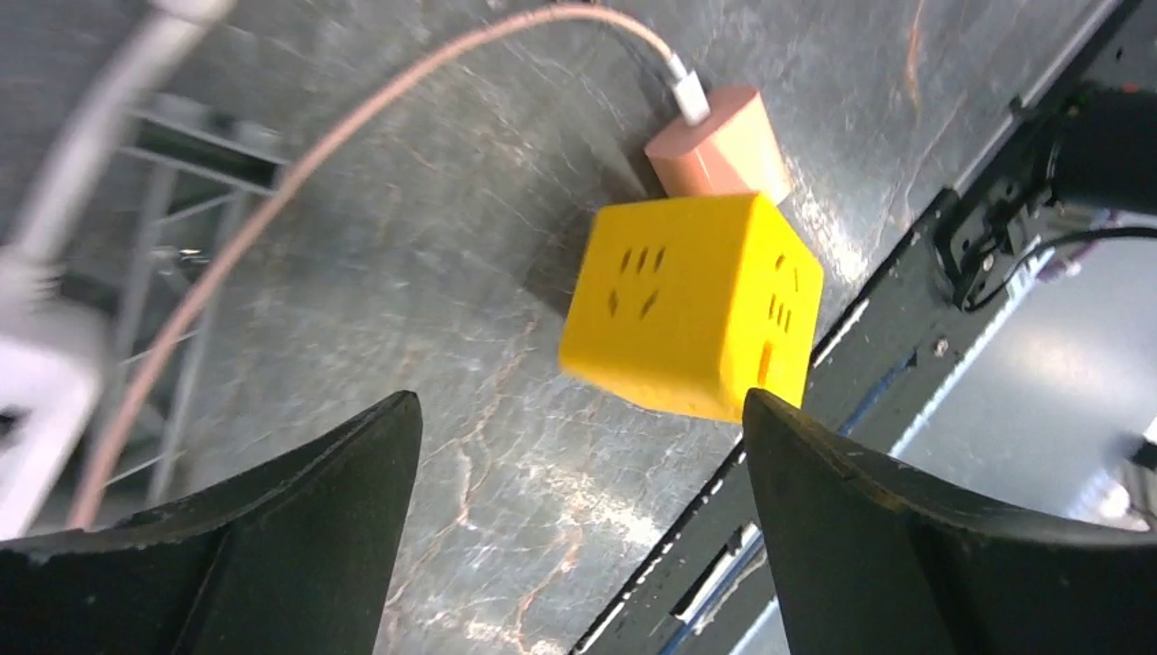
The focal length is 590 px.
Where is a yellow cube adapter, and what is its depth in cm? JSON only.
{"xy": [688, 330], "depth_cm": 16.3}
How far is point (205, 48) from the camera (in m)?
0.150
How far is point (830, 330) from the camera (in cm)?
31.3
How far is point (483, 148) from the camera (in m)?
0.193
